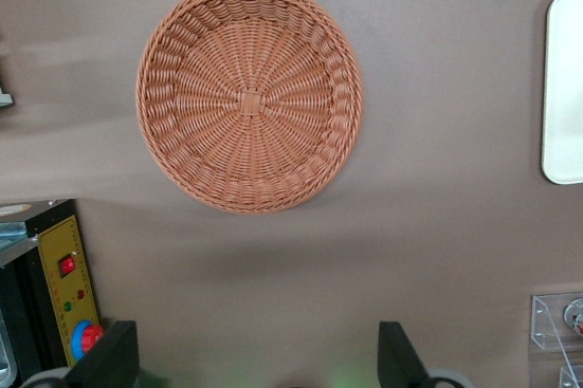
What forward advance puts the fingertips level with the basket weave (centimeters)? 42.2
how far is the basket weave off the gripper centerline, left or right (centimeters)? 4.2 to the left
